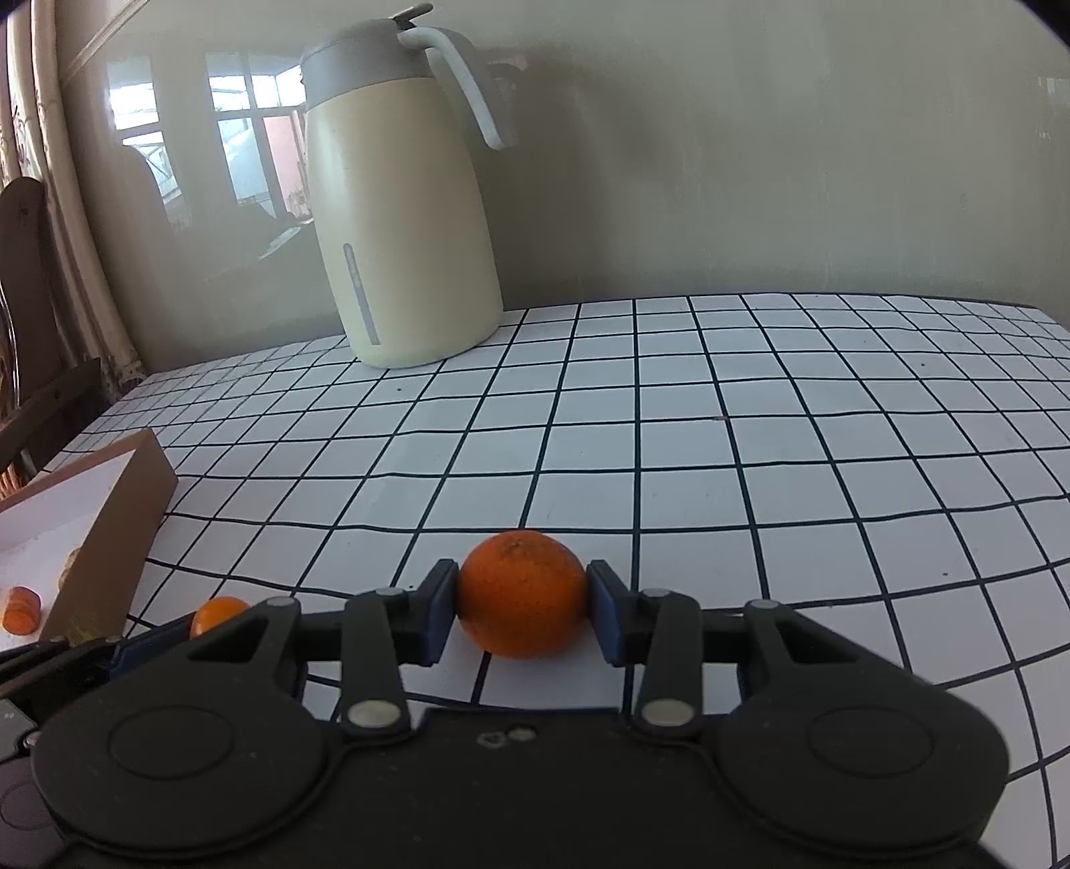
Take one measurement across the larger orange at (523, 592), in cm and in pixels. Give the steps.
Actual size ≈ 3.5 cm
Opposite edges: (523, 530), (523, 660)
Apparent size = 660 − 530 = 130 px
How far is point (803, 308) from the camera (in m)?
0.34
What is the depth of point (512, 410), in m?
0.29
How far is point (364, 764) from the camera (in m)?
0.05
